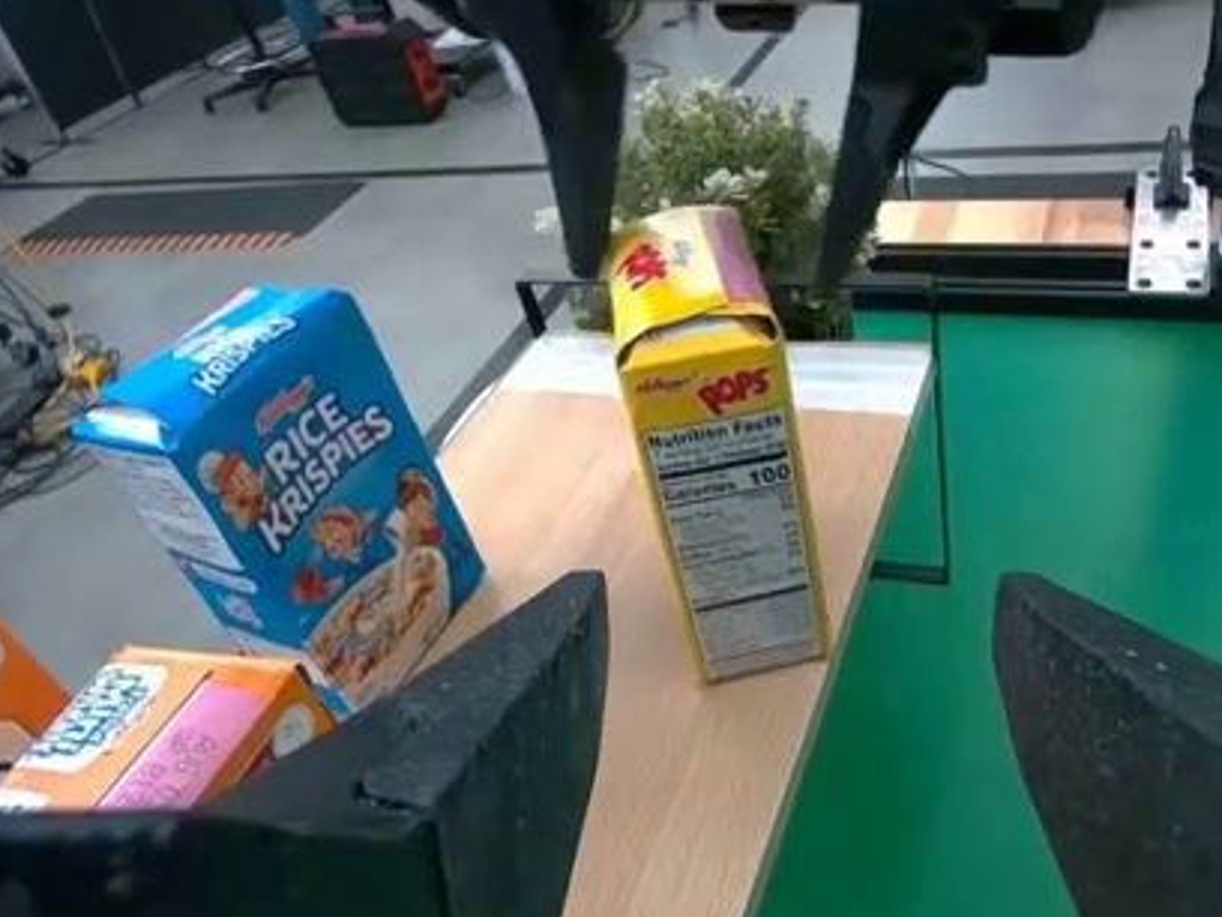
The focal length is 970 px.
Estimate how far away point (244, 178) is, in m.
3.725
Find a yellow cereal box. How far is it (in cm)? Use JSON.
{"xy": [696, 328], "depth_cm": 23.5}
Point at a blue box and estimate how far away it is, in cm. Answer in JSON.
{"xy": [250, 433], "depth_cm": 26.0}
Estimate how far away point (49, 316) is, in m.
2.910
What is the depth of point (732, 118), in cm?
46.9
